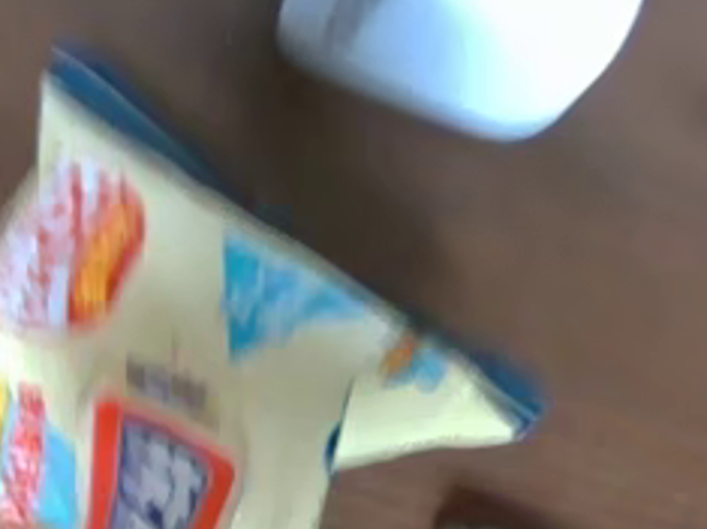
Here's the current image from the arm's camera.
Would you say the point at (139, 52) lies more than 0.6m from where the camera is?
(a) No (b) Yes
a
Would you say the point at (690, 362) lies more than 0.22m from where the camera is?
(a) Yes (b) No
a
Would you say the point at (500, 476) lies more than 0.13m from where the camera is?
(a) No (b) Yes
b
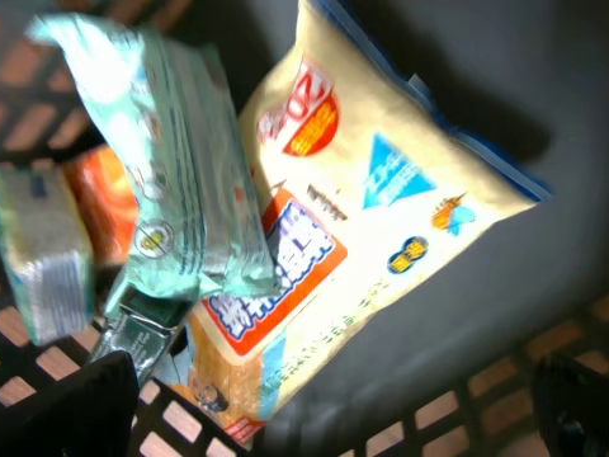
Would you say the point at (381, 428) lies more than 0.6m from where the camera is?
(a) Yes (b) No
b
Would you say the point at (428, 97) lies more than 0.09m from where the camera is?
(a) No (b) Yes
b
Would you say the point at (1, 42) lies more than 0.2m from where the camera is?
(a) Yes (b) No
b
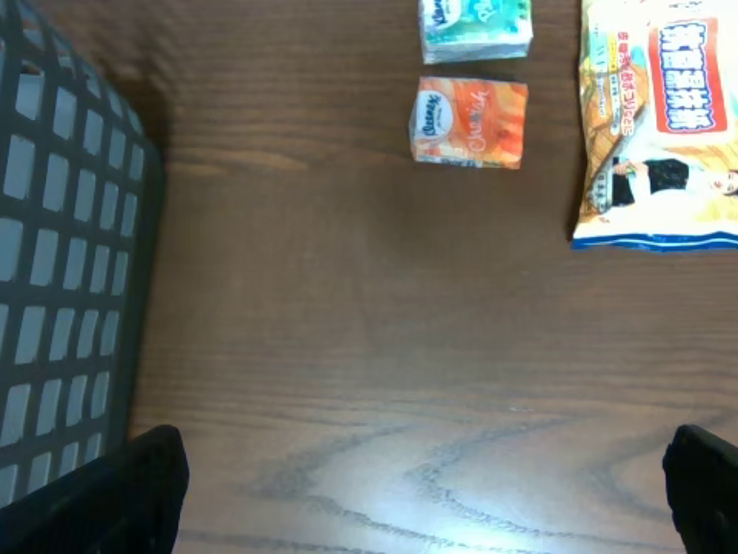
Would you say the point at (605, 26) lies more than 0.2m from where the camera is?
(a) No (b) Yes
b
Would you say the point at (128, 419) lies more than 0.5m from where the camera is?
(a) No (b) Yes
a
Would you say the point at (485, 460) lies more than 0.5m from where the camera is?
(a) Yes (b) No
b
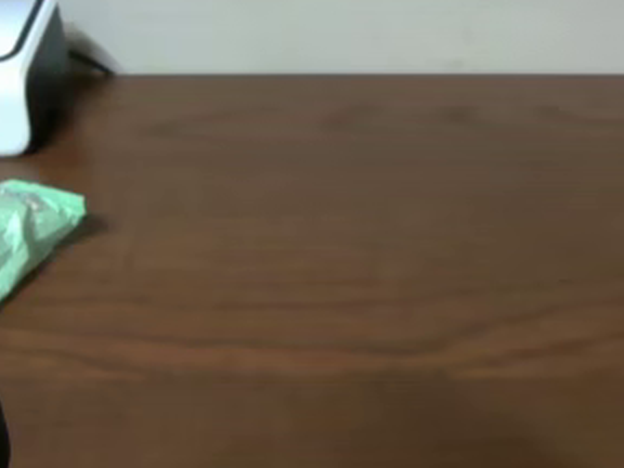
Would you say the point at (408, 252) lies more than 0.6m from where the camera is?
(a) No (b) Yes
a
Would you say the point at (14, 308) lies more than 0.22m from where the camera is?
(a) Yes (b) No
a
Would you say the point at (516, 432) lies more than 0.47m from where the camera is?
(a) No (b) Yes
a
